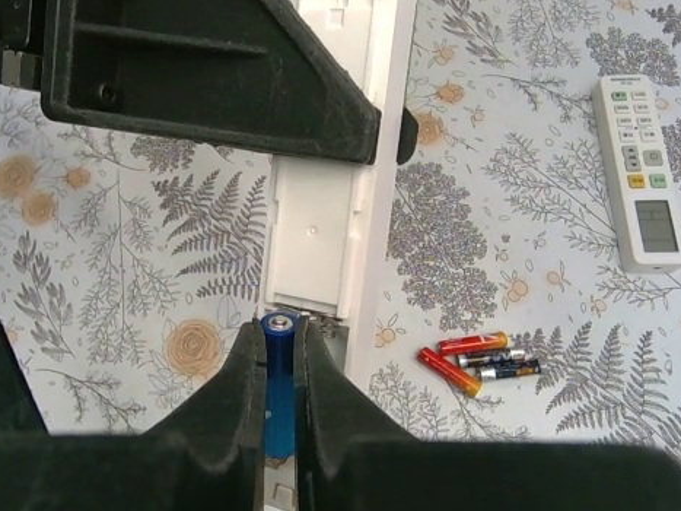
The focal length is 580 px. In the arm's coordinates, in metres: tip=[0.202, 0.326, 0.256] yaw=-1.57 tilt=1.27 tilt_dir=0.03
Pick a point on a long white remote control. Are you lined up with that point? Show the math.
Long white remote control: at (640, 181)
Where the gripper would land if lowered vertically: (283, 335)
Error right in the picture: about 0.217 m
Error up in the picture: about 0.159 m
Picture right, in the arm's axes = (cos(yaw), sin(yaw)) = (cos(-1.57), sin(-1.57)) = (0.001, -1.000)
Picture up, in the arm's axes = (-sin(yaw), cos(yaw)) = (1.000, 0.001)
Move = error right * picture right + error up * picture up = 0.217 * (0.001, -1.000) + 0.159 * (1.000, 0.001) = (0.159, -0.217) m
Goal = tip + move = (0.202, 0.326) + (0.159, -0.217) = (0.361, 0.109) m
Distance to move = sqrt(0.159^2 + (-0.217)^2) = 0.269 m
Lined up (within 0.02 m)? 0.269 >= 0.02, so no
